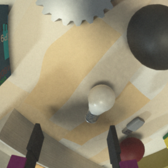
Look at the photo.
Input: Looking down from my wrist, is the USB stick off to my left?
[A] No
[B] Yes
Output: [A] No
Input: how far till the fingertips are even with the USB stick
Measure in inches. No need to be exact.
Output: 1 in
